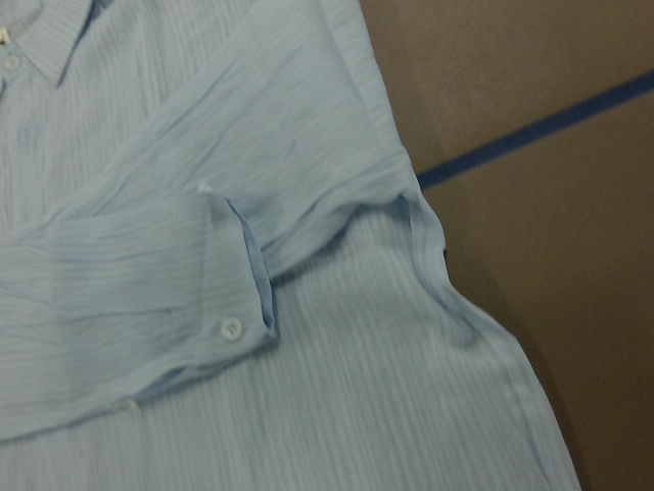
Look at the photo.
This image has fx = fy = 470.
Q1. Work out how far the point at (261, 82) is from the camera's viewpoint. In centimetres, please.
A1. 30.4cm

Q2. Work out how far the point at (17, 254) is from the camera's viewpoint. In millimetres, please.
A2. 334mm

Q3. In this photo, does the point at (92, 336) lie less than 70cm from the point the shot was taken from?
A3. yep

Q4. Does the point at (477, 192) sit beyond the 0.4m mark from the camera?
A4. nope

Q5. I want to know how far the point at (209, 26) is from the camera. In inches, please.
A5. 12.9in

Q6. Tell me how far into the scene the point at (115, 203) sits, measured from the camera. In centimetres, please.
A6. 31.9cm

